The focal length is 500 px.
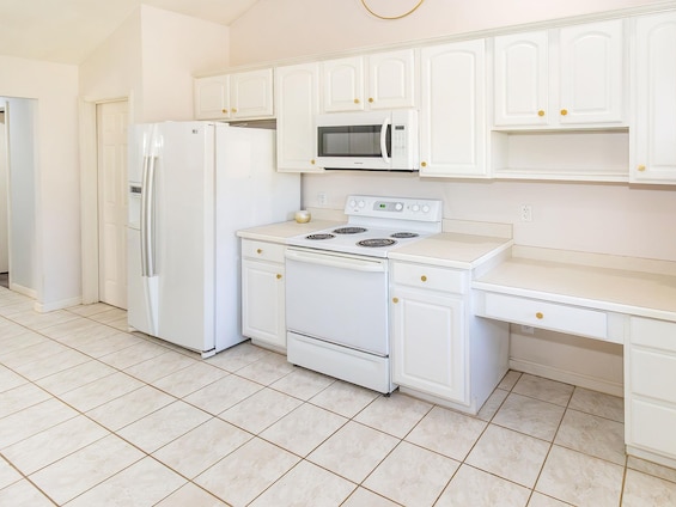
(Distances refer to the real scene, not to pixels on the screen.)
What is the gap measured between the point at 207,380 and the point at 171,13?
297 cm

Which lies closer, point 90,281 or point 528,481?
point 528,481

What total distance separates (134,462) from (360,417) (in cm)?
114

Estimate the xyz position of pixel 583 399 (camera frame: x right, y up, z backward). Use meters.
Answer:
(1.44, -0.86, -2.87)

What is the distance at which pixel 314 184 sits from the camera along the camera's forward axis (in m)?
4.12

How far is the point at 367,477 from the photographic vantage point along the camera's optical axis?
220 centimetres

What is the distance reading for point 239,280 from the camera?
374cm

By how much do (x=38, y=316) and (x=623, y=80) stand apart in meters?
4.84

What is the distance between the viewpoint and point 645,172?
2.31 m

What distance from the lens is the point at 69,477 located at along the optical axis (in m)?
2.23

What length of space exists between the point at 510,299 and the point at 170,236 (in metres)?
2.39

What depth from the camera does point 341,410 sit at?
281 centimetres

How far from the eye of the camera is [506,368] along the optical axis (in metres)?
3.26

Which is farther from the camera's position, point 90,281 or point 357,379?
point 90,281

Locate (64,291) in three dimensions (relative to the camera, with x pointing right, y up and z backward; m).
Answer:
(-2.59, -0.36, -4.80)

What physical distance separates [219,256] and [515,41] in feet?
7.62

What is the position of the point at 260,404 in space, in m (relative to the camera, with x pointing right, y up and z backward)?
(-0.45, -0.87, -2.89)

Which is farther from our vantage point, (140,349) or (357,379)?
(140,349)

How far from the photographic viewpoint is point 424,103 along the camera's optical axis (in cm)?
296

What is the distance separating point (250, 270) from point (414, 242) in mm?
1239

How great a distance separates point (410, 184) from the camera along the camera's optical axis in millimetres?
3514

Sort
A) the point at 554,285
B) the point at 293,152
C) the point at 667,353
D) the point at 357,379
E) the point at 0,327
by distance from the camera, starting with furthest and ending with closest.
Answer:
the point at 0,327
the point at 293,152
the point at 357,379
the point at 554,285
the point at 667,353

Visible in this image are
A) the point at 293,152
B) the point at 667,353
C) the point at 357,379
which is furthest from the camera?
the point at 293,152
